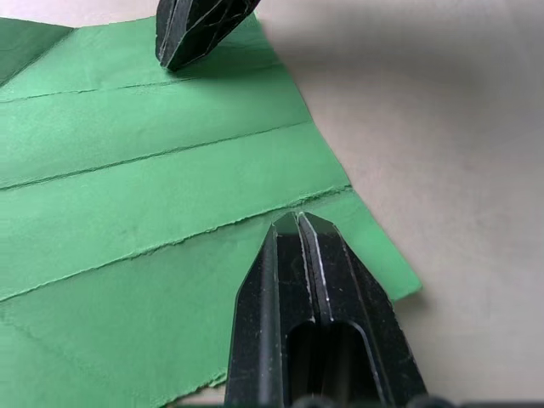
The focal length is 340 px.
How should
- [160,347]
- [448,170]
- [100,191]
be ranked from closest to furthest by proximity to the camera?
[160,347]
[100,191]
[448,170]

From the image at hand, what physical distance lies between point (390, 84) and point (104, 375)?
0.494 ft

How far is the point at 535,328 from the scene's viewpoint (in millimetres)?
98

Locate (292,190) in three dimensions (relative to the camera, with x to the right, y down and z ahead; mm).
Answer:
(7, -4, 113)

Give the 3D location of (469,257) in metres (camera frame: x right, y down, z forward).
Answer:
(0.064, 0.018, 0.108)

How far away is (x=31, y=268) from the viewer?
0.087 metres

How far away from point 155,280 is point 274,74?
9.9cm

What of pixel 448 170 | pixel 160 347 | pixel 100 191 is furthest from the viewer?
pixel 448 170

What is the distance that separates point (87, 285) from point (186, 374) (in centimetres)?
3.5

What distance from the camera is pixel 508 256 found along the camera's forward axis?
0.110 m

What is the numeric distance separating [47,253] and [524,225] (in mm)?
154

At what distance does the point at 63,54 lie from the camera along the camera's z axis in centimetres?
13.2

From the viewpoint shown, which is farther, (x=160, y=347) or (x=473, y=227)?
(x=473, y=227)

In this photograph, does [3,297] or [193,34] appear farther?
[193,34]

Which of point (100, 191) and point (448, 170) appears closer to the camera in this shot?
point (100, 191)

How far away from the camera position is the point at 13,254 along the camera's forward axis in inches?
3.50

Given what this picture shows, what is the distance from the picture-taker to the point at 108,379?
2.96 inches

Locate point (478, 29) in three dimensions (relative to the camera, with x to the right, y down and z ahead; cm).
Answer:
(11.4, -9.6, 18.2)

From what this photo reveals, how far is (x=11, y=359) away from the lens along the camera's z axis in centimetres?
7.7

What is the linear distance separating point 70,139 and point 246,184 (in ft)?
0.204

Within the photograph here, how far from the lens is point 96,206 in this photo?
3.90 inches

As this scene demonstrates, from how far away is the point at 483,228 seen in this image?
4.51 inches
